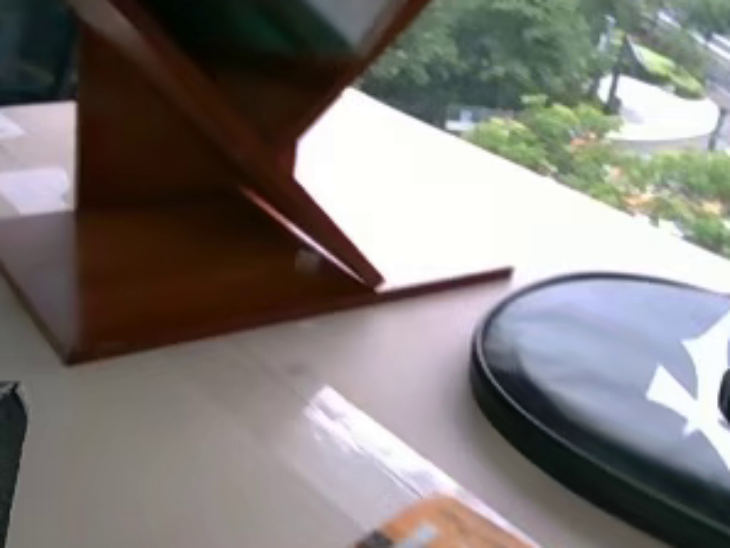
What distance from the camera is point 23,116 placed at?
743 mm

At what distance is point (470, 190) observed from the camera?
2.430 ft

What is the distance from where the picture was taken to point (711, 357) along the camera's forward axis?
51.5 centimetres

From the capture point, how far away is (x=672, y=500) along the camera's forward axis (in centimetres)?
37.3

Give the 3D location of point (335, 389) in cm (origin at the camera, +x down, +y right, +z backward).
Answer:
(5.4, -1.4, -45.4)

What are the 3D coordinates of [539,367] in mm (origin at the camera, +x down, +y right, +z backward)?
(45, 82, -469)

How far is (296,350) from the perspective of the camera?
482 millimetres

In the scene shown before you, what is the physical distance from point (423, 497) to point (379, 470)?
0.023 meters

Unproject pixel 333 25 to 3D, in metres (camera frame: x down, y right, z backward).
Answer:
(-0.097, -0.013, -0.382)

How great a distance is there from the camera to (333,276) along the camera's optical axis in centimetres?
54.6

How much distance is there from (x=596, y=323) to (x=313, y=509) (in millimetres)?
228

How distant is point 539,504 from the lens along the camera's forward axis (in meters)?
0.390

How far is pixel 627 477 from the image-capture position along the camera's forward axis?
15.09 inches

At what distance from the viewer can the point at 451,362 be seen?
19.54 inches

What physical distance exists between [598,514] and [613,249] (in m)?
0.324
